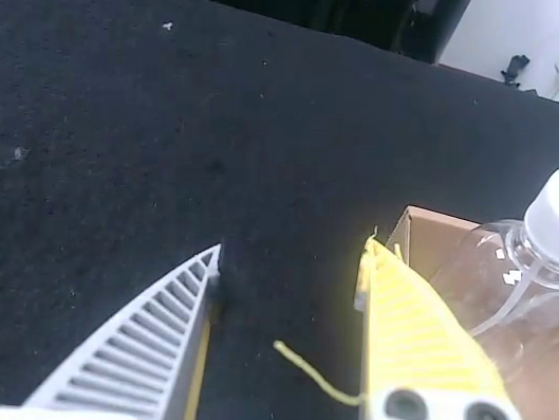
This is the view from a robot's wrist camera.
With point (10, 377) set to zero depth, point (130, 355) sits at -11 cm.
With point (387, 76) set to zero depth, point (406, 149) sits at -7 cm.
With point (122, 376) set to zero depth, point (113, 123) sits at 24 cm.
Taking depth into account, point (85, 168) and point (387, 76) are 27 cm apart.
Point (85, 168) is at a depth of 29 cm.
